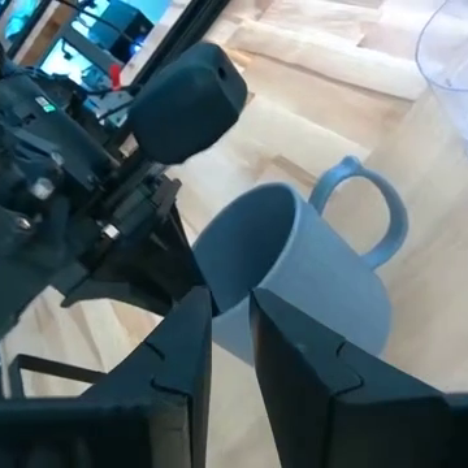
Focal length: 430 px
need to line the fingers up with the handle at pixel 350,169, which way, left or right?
Right!
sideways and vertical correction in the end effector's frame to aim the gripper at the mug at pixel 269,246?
Move 3 cm to the right and 4 cm down.
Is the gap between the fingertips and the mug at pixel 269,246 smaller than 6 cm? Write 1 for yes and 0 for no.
0
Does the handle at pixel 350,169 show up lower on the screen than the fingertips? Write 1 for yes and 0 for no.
0.
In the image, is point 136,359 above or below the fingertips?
Point 136,359 appears below the fingertips in the image.
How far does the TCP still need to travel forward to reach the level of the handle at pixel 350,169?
11 cm along the approach axis.
